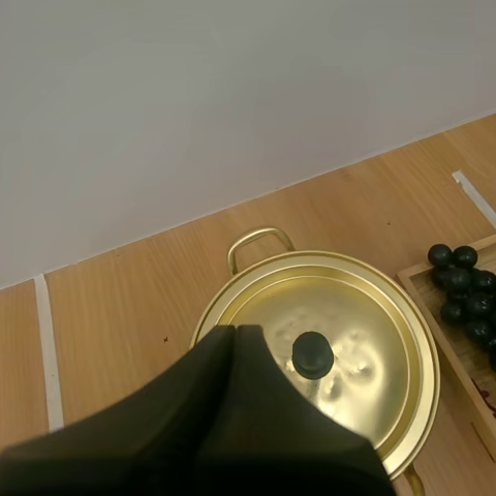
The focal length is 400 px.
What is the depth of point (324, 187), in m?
0.44
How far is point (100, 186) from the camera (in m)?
0.35
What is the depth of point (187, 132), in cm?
33.5
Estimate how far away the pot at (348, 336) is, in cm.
27.9
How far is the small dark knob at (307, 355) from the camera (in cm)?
24.4
